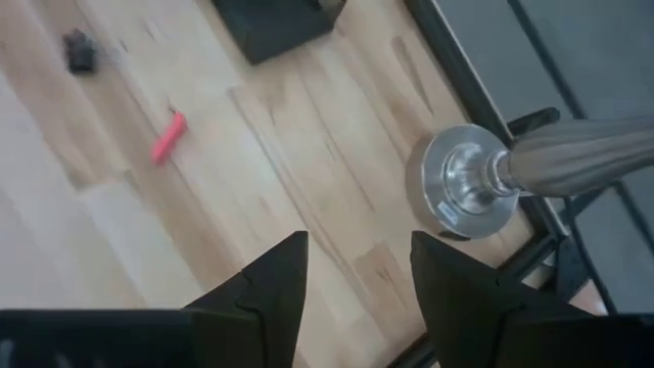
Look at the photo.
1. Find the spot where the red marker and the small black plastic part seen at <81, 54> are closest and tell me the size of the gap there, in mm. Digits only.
80
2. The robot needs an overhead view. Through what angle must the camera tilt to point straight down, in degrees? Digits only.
19
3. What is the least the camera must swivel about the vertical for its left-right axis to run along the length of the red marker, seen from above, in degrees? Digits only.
62
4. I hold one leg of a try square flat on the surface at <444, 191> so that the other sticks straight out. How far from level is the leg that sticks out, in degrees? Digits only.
63
